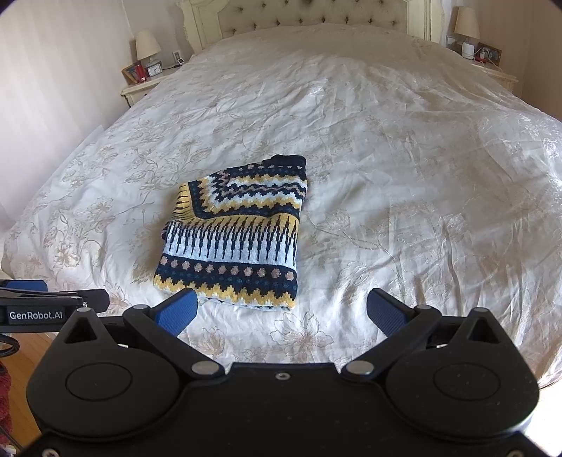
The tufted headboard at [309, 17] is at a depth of 1.33 metres.
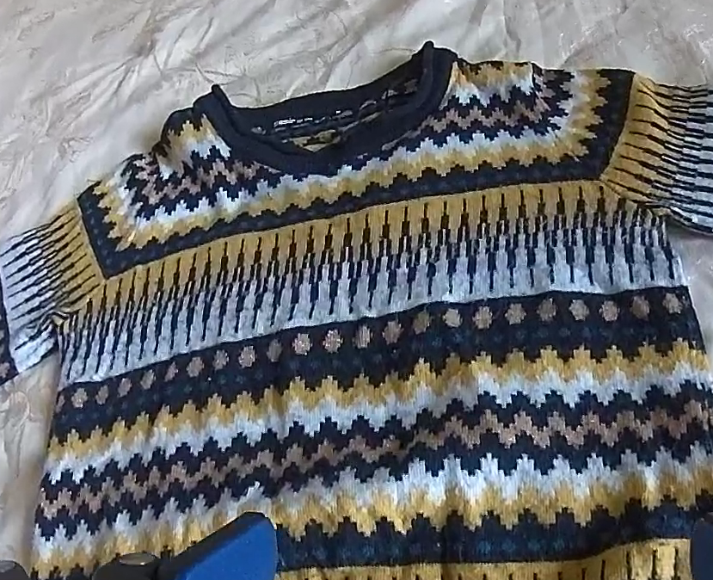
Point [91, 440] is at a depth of 0.36 metres.
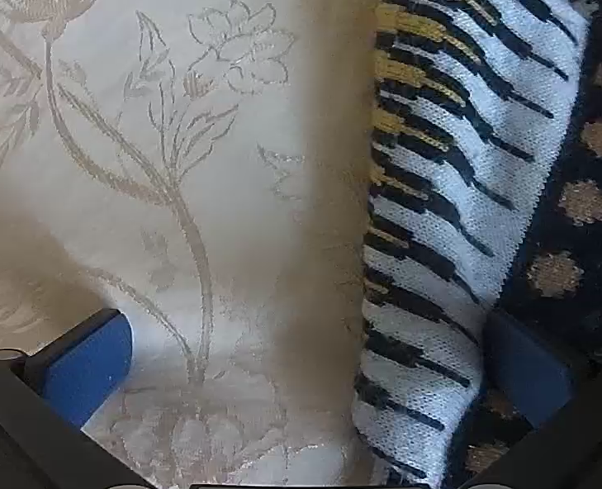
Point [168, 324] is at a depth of 0.14 metres.
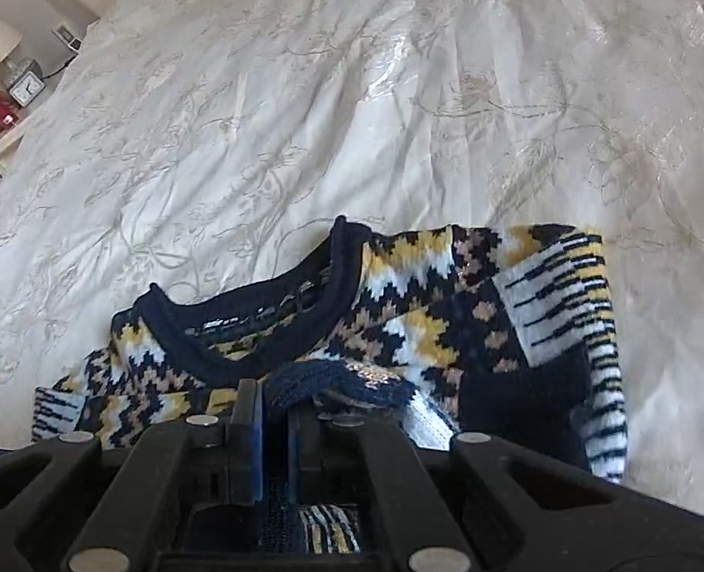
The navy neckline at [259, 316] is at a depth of 0.40 metres.
